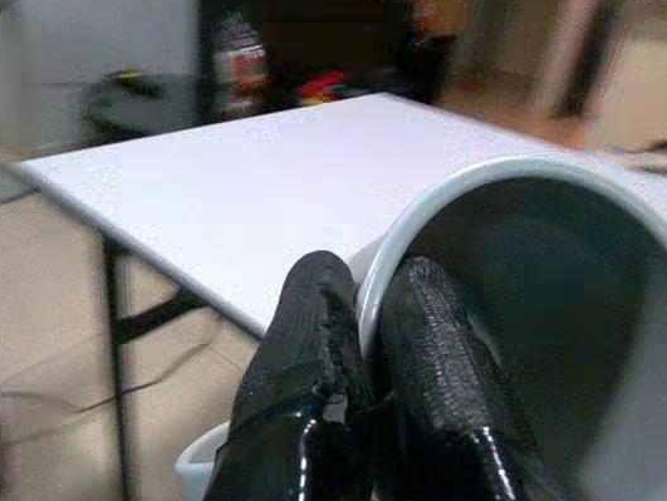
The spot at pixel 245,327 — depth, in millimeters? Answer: Its depth is about 327mm.
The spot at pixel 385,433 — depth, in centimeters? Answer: The camera is 6.8cm from the spot at pixel 385,433.
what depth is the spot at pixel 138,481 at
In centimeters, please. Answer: About 84.9cm.
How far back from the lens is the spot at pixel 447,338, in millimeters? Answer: Somewhere near 66mm.
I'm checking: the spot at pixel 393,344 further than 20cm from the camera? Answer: no
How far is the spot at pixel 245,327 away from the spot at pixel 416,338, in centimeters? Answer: My estimate is 27.2cm.
